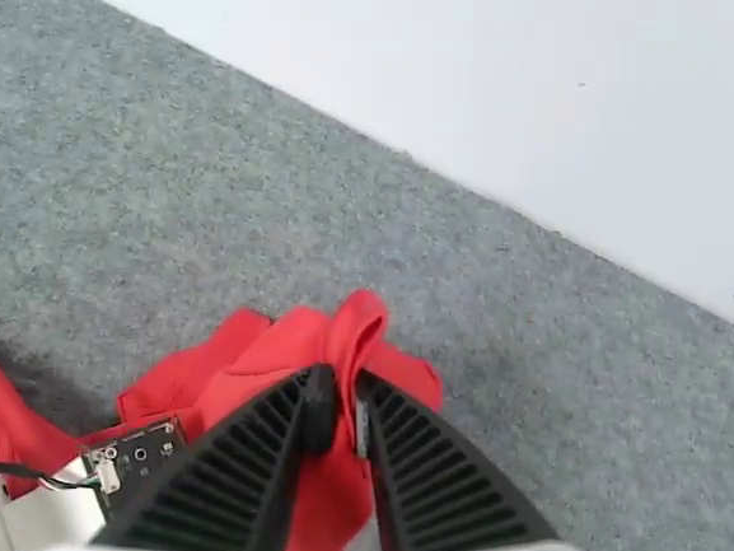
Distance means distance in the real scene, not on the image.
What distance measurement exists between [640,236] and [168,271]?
14.38 inches

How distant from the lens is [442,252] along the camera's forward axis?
44.0 cm

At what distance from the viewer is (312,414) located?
120 millimetres

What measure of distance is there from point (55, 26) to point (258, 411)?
423 millimetres

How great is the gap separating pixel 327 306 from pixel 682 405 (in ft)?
0.959

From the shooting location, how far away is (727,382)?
467 mm

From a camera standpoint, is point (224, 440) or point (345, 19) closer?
point (224, 440)

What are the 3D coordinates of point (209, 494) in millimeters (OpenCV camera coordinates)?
(-24, 34, 89)

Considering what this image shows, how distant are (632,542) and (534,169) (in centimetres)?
27.8

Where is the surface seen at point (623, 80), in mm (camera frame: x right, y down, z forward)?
(164, -124, 365)

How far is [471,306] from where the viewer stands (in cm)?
42.8

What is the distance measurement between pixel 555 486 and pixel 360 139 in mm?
296

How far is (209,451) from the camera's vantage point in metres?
0.097

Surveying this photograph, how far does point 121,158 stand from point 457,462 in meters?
0.365

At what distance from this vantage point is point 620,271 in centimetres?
48.1

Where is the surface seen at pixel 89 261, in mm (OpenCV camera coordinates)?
(-172, -9, 363)

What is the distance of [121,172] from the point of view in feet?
1.287

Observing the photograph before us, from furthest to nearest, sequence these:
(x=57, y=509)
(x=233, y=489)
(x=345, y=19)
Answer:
(x=345, y=19) > (x=57, y=509) > (x=233, y=489)

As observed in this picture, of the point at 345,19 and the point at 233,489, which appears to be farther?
the point at 345,19

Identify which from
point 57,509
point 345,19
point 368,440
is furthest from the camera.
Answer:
point 345,19

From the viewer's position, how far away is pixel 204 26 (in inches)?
17.14

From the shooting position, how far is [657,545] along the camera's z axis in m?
0.393
